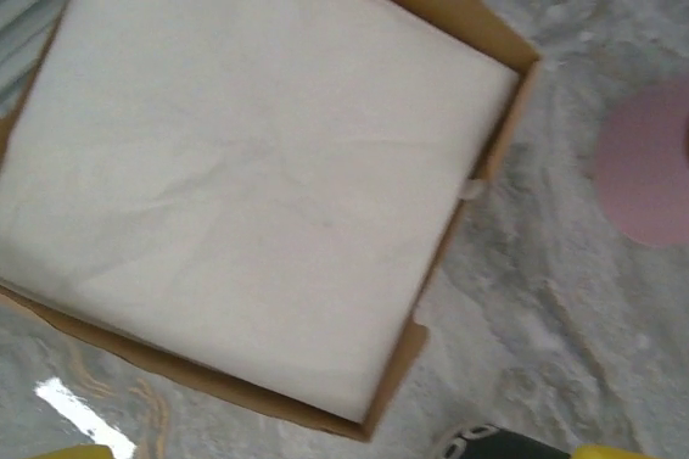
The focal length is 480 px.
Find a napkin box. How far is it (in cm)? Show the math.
Pixel: (245, 183)
Edges: (39, 70), (449, 242)
Apparent span = sqrt((449 - 39)**2 + (242 - 70)**2) = 445 px
Actual span ~ 21.1 cm
Distance = focal length * actual span / apparent span = 480 * 21.1 / 445 = 22.8 cm
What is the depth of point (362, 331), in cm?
24.5
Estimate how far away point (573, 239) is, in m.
0.307
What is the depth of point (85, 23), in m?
0.208
